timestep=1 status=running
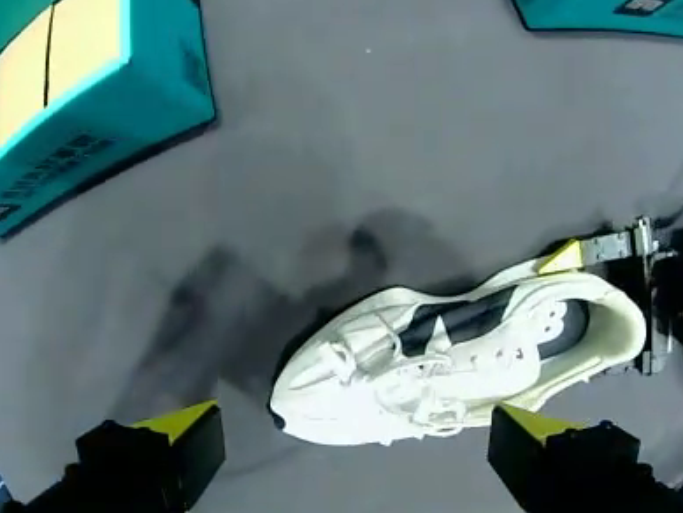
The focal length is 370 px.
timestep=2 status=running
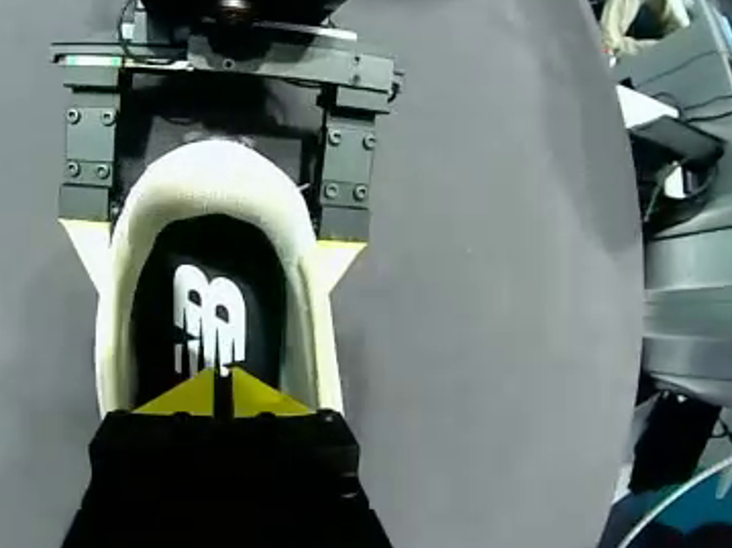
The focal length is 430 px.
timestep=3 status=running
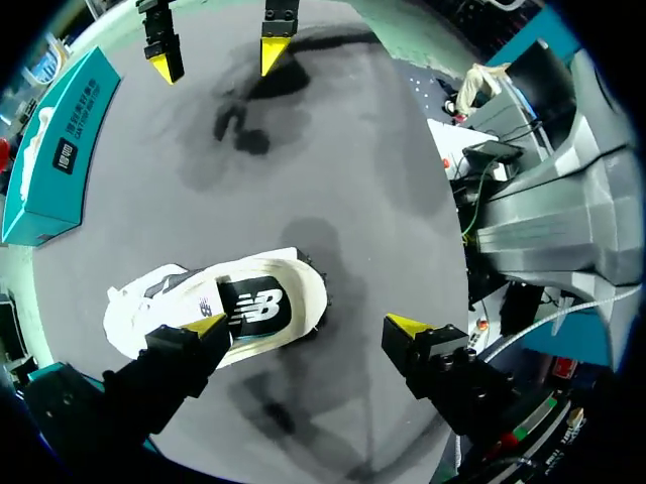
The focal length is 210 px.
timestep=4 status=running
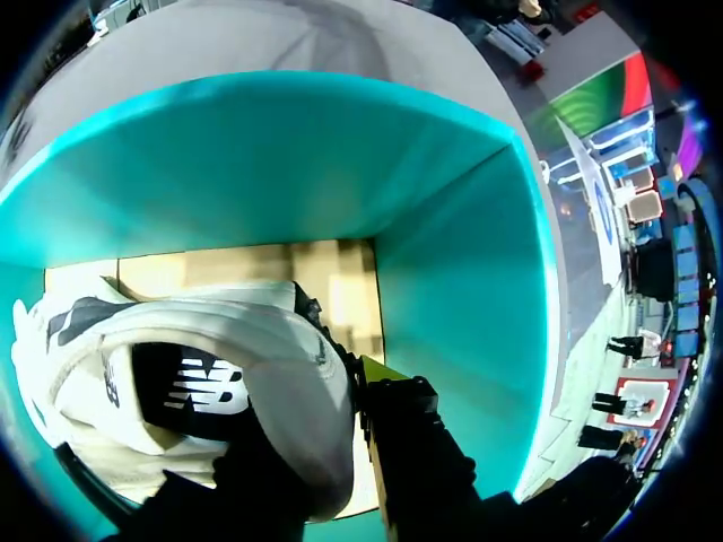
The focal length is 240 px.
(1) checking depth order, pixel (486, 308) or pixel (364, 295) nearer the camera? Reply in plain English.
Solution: Pixel (486, 308) is in front.
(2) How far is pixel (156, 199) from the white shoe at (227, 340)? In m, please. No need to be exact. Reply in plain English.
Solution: roughly 0.06 metres
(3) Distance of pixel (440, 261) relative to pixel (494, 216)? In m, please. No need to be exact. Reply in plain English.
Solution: Looks like 0.04 metres.
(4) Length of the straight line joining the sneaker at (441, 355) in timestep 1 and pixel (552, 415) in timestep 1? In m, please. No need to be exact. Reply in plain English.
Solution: Just about 0.19 metres.
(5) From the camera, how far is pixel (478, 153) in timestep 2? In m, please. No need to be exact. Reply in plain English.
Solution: 0.27 metres, roughly.
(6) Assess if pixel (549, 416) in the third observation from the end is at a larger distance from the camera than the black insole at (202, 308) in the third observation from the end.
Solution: yes
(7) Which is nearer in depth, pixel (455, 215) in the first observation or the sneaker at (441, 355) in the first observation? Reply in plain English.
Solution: It's the sneaker at (441, 355) in the first observation.
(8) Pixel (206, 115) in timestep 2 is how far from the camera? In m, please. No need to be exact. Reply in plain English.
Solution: Around 0.20 metres.
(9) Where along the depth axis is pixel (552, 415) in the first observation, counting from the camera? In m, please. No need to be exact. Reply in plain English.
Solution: Approximately 0.31 metres.
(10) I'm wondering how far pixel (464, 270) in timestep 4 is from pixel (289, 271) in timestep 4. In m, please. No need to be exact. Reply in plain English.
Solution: They're about 0.12 metres apart.
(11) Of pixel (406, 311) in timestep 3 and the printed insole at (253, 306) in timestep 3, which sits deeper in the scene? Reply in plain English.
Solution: My answer is pixel (406, 311) in timestep 3.
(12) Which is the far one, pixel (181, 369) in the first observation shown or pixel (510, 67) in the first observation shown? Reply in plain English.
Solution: Pixel (181, 369) in the first observation shown.
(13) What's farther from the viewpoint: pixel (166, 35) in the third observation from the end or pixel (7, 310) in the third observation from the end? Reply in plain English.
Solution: Pixel (7, 310) in the third observation from the end is further away.
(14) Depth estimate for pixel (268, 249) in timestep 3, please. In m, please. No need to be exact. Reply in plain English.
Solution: Close to 0.24 metres.
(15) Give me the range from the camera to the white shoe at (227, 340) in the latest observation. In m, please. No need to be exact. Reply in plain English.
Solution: The white shoe at (227, 340) in the latest observation sits about 0.08 metres away.
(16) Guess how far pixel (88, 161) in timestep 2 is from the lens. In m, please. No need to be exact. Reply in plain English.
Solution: Close to 0.13 metres.
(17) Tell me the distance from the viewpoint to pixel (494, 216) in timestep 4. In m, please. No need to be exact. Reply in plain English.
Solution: It's about 0.07 metres away.
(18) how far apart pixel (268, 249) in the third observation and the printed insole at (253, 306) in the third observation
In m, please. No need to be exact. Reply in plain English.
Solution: It comes to 0.07 metres.
